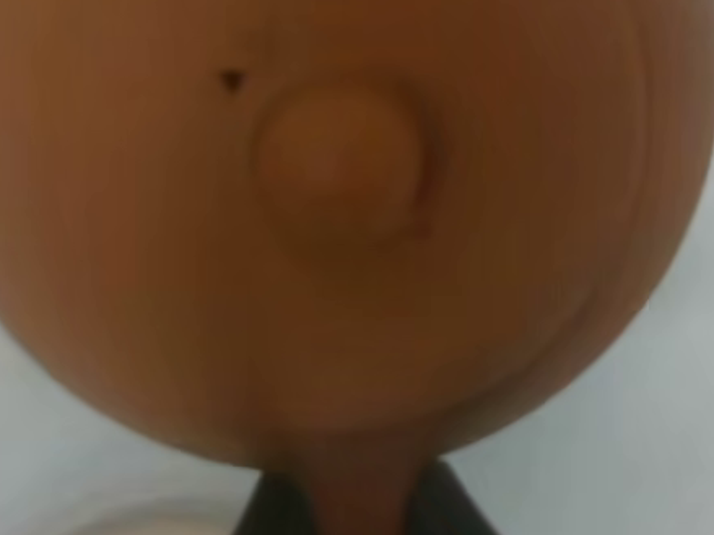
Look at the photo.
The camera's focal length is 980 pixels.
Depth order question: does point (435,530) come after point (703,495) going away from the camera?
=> No.
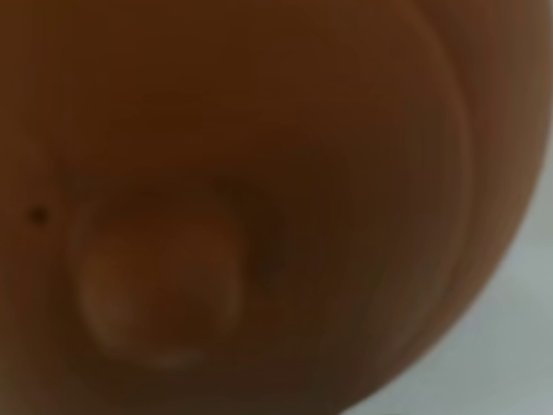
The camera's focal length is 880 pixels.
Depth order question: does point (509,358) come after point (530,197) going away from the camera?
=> Yes.
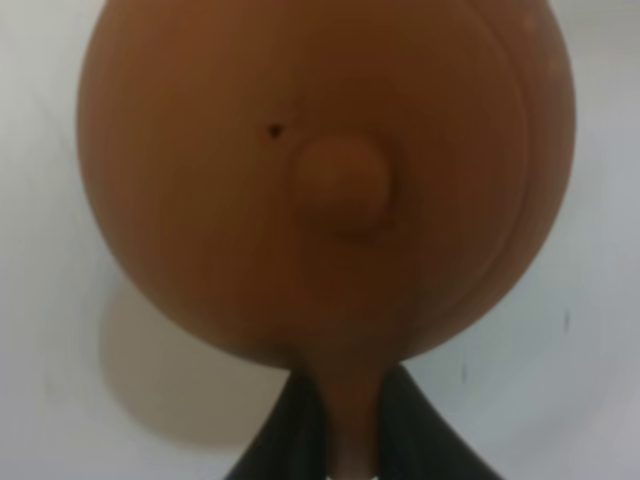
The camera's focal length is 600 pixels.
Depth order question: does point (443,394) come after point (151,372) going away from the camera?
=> Yes.
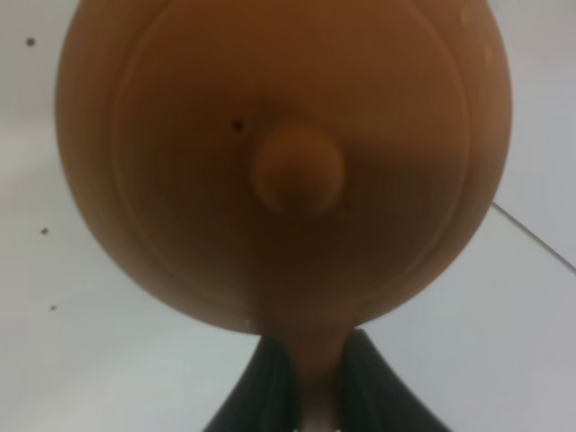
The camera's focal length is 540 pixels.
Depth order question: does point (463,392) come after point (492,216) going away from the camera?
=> Yes.
